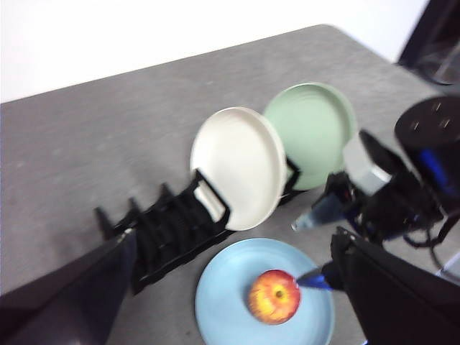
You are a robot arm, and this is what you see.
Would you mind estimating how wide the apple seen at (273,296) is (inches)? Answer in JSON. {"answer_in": 2.7}
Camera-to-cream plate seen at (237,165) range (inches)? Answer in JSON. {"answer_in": 22.4}
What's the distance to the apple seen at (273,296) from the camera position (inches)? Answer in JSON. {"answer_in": 17.9}
